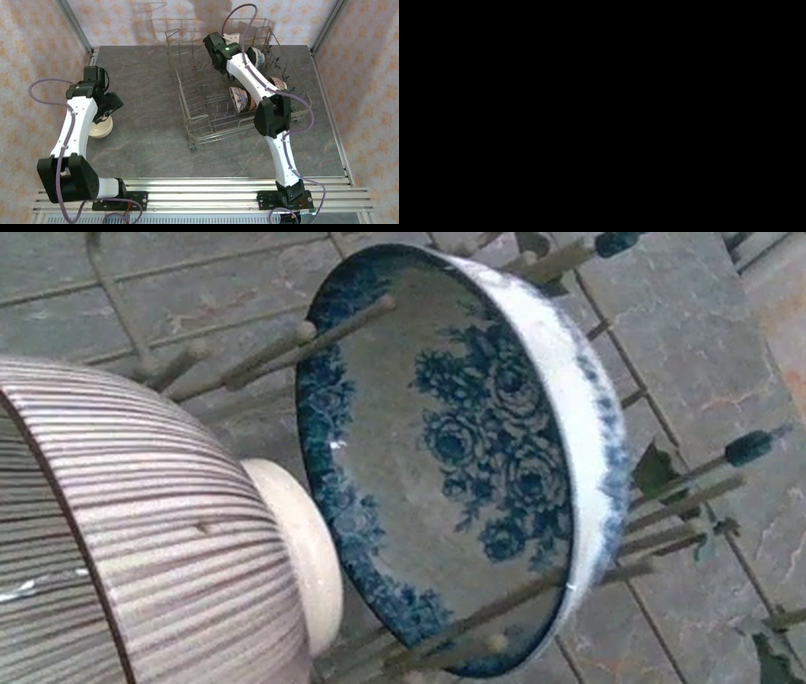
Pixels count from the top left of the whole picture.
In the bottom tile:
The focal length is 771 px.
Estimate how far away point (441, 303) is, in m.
0.214
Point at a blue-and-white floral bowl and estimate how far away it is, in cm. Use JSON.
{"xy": [458, 451], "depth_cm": 24.2}
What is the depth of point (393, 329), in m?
0.227
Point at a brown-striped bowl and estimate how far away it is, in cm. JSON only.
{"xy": [116, 607], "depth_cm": 10.7}
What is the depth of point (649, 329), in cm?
43.3
